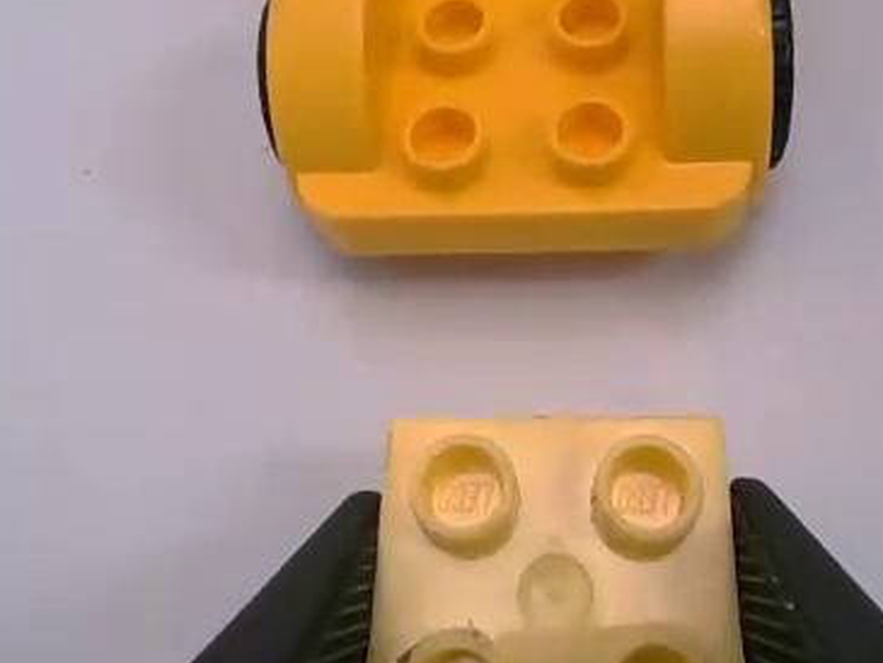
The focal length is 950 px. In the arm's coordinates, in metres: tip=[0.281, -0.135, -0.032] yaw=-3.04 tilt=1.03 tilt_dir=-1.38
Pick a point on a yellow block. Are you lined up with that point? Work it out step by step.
Yellow block: pixel (497, 78)
Spot straight below the gripper: (557, 538)
Gap right in the picture ≈ -0.005 m
Gap up in the picture ≈ 0.048 m
Picture right, in the arm's axes = (cos(yaw), sin(yaw)) = (cos(-3.04), sin(-3.04)) = (-0.995, -0.101)
Picture up, in the arm's axes = (-sin(yaw), cos(yaw)) = (0.101, -0.995)
Move = gap right · picture right + gap up · picture up = -0.005 · (-0.995, -0.101) + 0.048 · (0.101, -0.995) = (0.010, -0.047) m
Goal = tip + move = (0.281, -0.135) + (0.010, -0.047) = (0.291, -0.182) m
Distance to move = √(0.010² + (-0.047)²) = 0.048 m
Lined up (within 0.02 m)? 0.048 ≥ 0.02, so no
